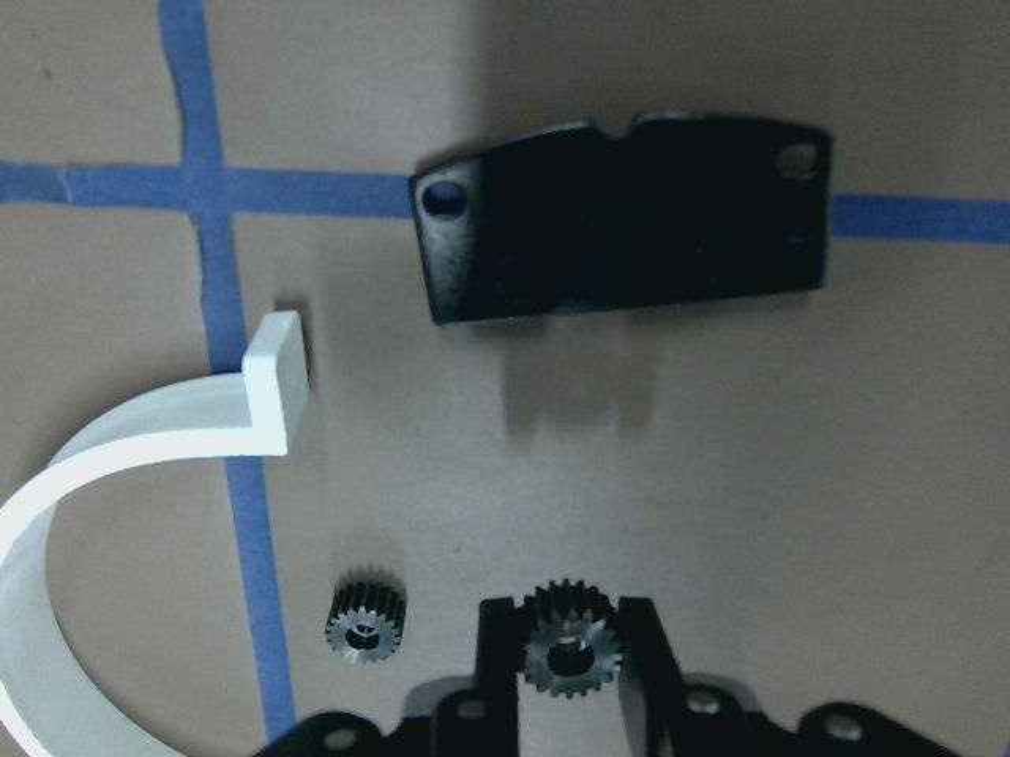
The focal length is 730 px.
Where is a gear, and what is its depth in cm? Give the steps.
Position in the image: (573, 647)
Endpoints: (572, 584), (572, 696)
Size in the image = 696 − 584 = 112 px
Actual size ≈ 2.2 cm
Depth = focal length × actual size ÷ size in the image = 730 × 2.2 ÷ 112 = 14.3 cm
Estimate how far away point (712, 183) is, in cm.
14.6
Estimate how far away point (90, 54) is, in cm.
14.4
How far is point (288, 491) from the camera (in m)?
0.19
